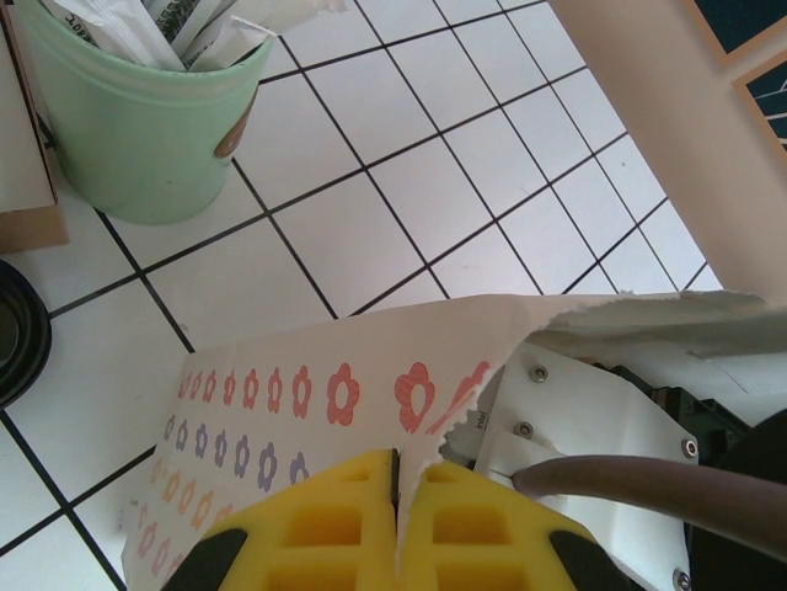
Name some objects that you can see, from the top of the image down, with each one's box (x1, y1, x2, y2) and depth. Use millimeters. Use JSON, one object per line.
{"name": "green bucket", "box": [16, 0, 272, 225], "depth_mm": 237}
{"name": "white paper packet", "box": [54, 0, 184, 71], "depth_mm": 164}

